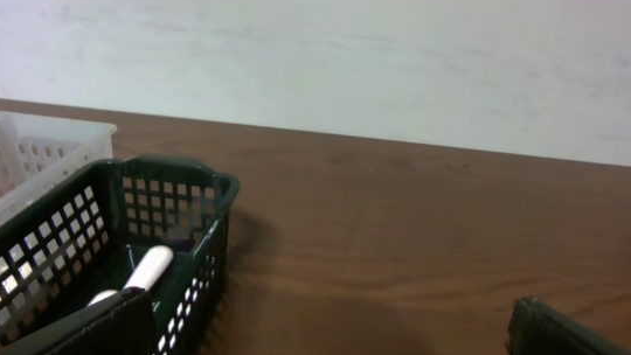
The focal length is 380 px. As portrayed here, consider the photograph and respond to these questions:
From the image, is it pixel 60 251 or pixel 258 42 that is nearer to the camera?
pixel 60 251

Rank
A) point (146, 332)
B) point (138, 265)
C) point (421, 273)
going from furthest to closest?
point (421, 273) > point (138, 265) > point (146, 332)

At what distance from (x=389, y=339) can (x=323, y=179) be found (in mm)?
243

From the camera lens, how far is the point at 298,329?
0.944ft

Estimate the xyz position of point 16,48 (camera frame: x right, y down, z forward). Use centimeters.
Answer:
(-46.0, -19.9, 60.0)

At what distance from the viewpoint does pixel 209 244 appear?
0.881 feet

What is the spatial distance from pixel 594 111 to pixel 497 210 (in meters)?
0.269

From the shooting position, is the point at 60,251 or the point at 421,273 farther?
the point at 421,273

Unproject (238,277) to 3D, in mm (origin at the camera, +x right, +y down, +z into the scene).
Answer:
(-66, 87, 332)

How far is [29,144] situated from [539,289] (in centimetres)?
50.3

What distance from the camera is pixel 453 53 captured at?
0.539m

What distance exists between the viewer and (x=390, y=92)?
578mm

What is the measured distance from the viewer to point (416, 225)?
0.416 m

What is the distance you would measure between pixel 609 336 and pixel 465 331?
12.2 centimetres

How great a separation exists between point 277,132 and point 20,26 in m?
0.412

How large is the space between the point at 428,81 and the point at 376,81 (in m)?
0.076

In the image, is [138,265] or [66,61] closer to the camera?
[138,265]

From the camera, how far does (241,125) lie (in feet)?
2.045

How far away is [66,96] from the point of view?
2.081 ft

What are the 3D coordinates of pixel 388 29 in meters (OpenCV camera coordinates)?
(0.103, -0.208, 0.532)

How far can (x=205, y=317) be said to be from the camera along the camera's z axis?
0.292 metres

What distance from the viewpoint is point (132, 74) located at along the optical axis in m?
0.602

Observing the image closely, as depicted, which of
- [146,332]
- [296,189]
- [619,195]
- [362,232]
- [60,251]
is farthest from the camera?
[619,195]
